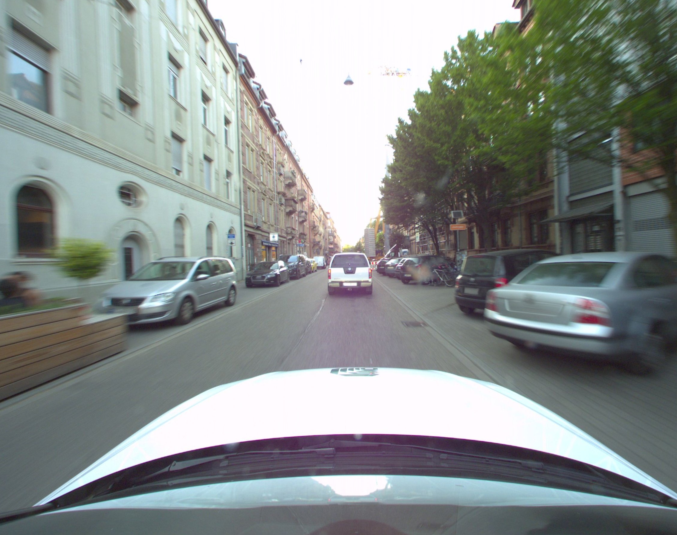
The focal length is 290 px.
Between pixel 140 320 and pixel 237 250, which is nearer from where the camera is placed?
pixel 140 320

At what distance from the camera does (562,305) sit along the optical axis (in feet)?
11.1

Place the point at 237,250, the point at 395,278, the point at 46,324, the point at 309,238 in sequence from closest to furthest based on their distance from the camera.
the point at 46,324, the point at 395,278, the point at 237,250, the point at 309,238

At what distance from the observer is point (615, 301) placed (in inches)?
126

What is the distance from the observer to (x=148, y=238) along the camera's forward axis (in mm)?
11728

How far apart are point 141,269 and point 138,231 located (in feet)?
14.7

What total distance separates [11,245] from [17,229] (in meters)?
0.42

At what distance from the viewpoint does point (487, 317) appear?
4.17 metres

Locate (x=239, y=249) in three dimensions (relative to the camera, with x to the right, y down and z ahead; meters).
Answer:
(-7.10, -1.30, 21.03)

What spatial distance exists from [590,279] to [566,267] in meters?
0.46

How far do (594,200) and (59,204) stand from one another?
70.9 ft

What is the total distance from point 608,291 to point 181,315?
7839mm

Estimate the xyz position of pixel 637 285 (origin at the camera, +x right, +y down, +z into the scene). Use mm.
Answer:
(3822, 227, 3565)

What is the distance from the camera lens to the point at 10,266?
7.07m

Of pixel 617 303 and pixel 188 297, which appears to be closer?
pixel 617 303

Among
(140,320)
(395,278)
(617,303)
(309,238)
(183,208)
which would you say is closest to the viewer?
(617,303)

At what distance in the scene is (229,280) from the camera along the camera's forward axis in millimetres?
9549

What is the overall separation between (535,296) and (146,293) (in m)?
7.24

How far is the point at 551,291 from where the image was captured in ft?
11.5

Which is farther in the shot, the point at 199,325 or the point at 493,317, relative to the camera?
the point at 199,325

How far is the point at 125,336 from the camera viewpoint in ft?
16.9

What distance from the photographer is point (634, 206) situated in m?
11.8

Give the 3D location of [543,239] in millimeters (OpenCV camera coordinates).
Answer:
(14850, -1990, 20399)
